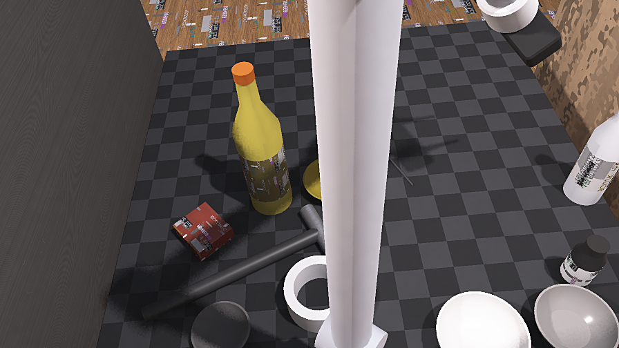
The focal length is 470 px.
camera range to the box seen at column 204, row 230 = 81 centimetres
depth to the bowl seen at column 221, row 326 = 72 centimetres
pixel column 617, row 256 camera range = 75 centimetres
